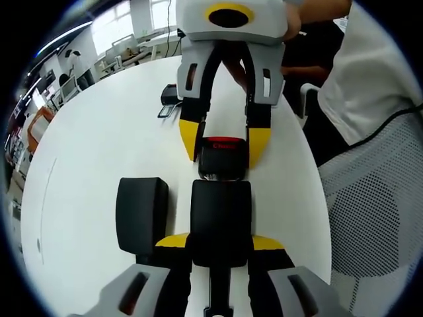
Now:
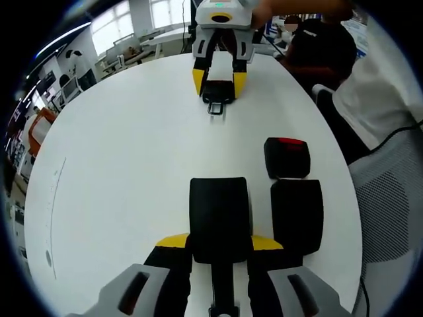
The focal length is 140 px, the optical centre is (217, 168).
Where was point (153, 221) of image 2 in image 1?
[104, 209]
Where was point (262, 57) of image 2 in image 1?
hidden
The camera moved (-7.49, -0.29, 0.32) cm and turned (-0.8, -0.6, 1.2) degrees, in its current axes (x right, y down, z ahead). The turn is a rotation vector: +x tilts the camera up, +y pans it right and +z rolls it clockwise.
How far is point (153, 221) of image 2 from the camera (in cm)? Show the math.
In image 1: (104, 209)
Lens distortion: too large to triangulate
Estimated depth ≈ 13.0 cm
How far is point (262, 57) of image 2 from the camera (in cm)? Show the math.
In image 1: hidden, so can't triangulate
Estimated depth ≈ 36.4 cm
